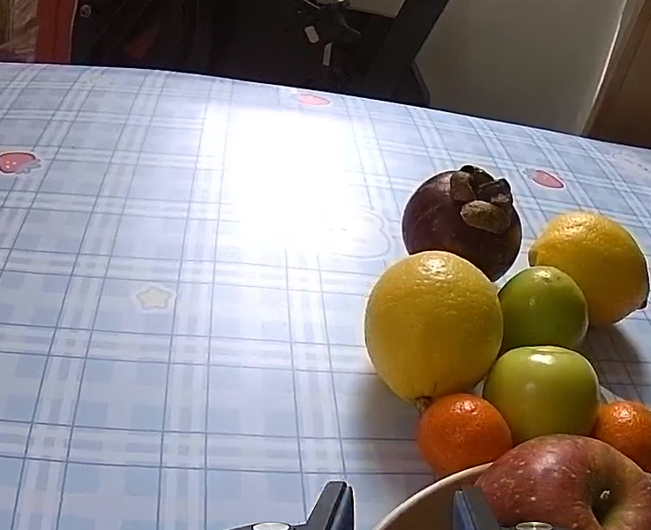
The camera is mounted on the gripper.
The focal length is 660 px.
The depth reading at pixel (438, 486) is 0.20 m.
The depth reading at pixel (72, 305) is 0.28 m.
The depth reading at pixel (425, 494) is 0.20 m.
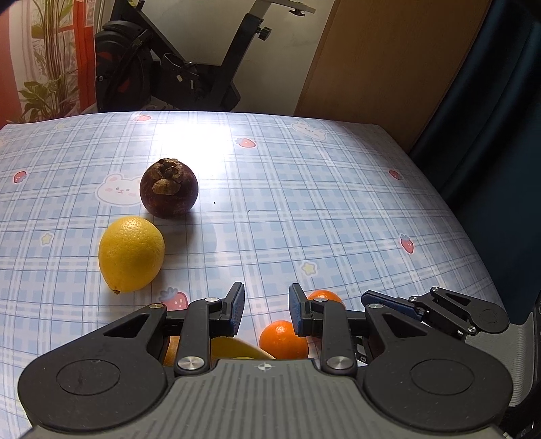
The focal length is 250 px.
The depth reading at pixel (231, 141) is 0.36 m.
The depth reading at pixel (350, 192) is 0.34 m.
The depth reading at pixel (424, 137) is 0.52 m.
